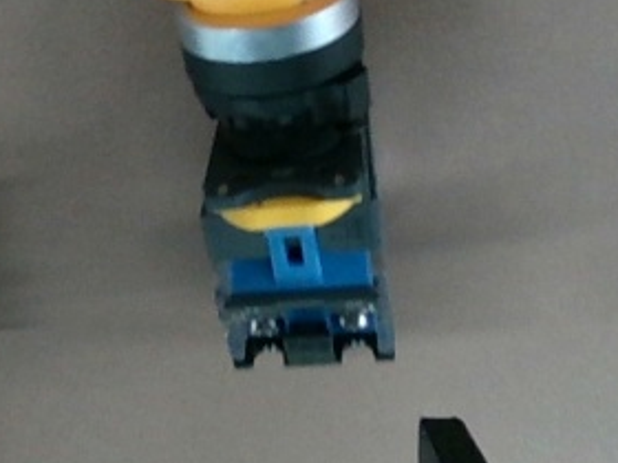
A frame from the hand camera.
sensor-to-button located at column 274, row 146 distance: 14.0 centimetres
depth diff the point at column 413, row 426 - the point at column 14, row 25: 6.2 centimetres
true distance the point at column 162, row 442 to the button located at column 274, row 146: 11.1 centimetres
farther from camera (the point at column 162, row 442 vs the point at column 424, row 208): The point at column 162, row 442
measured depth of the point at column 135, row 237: 18.5 centimetres
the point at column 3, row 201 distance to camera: 18.0 centimetres
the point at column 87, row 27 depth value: 15.6 centimetres
